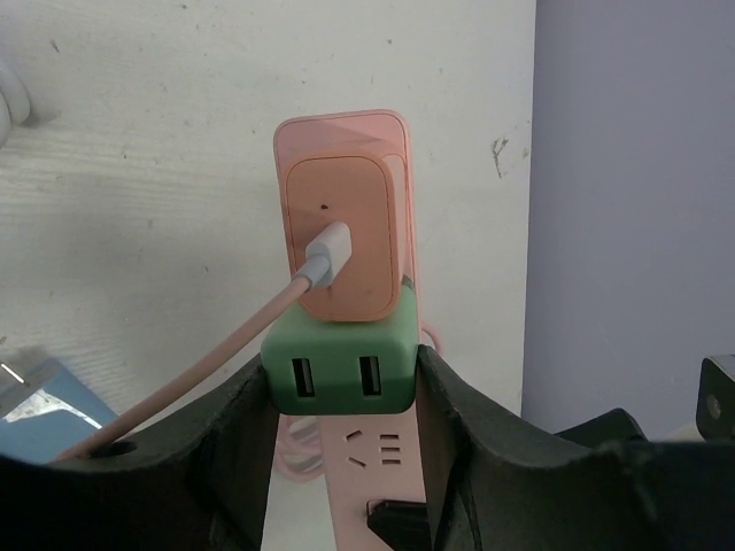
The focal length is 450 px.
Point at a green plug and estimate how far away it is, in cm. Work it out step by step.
Pixel: (339, 367)
Edge pixels: (262, 360), (417, 345)
Size in pixels = √((417 − 262)² + (360 − 345)²) = 156 px
Real size ≈ 4.3 cm
Depth = focal length × real size / size in pixels = 450 × 4.3 / 156 = 12.4 cm
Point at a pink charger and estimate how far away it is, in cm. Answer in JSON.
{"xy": [370, 207], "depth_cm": 11.1}
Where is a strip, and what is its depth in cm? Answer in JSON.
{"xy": [373, 454], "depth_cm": 18.0}
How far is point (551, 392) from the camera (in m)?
0.661
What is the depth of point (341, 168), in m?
0.108
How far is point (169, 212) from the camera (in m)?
0.251
